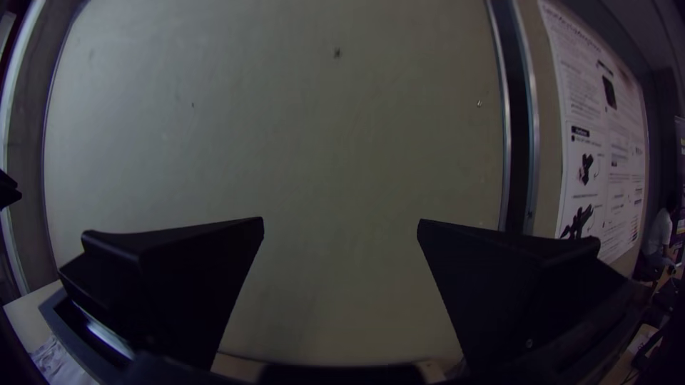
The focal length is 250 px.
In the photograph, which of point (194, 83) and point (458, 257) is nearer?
point (458, 257)

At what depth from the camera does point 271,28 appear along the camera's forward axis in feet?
1.422

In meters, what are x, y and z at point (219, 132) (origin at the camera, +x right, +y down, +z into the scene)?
(-0.233, -0.058, 0.426)

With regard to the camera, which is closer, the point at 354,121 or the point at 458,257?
the point at 458,257

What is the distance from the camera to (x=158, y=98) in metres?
0.419

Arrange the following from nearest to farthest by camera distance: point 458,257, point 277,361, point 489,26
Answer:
point 458,257 → point 277,361 → point 489,26

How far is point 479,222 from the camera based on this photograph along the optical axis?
44.2cm

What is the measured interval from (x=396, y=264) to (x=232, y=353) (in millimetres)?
442

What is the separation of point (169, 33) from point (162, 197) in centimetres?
38.6

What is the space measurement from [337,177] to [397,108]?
17.1 centimetres

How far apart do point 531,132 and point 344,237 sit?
47.8 cm

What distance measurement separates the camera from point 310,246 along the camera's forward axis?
42.9 cm

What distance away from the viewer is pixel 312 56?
17.19 inches

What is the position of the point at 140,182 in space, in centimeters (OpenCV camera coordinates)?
(-44.9, 4.6, 41.3)

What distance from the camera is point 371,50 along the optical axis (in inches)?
17.37

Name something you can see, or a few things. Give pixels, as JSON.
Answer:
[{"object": "white poster", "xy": [607, 142]}]

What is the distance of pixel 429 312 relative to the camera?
17.01 inches

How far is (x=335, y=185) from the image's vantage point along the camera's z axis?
1.422ft
